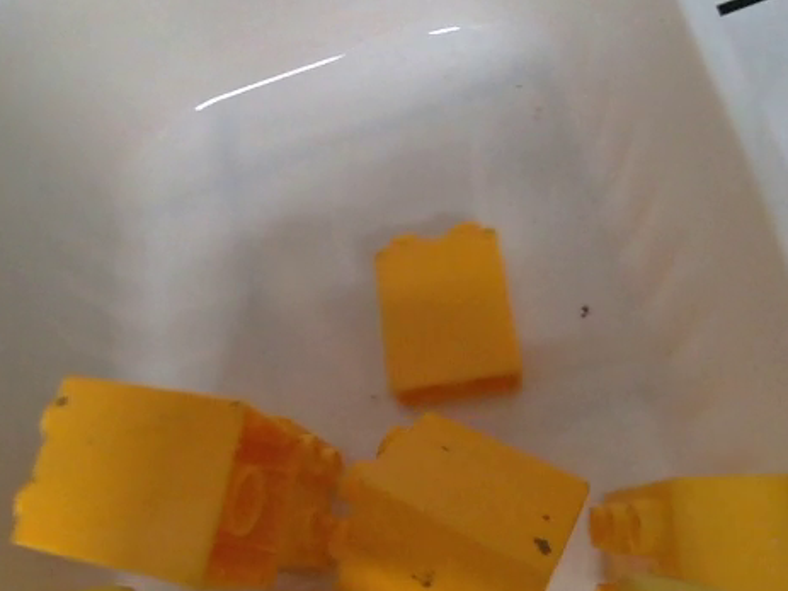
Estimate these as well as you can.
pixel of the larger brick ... column 462, row 535
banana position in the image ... Not found
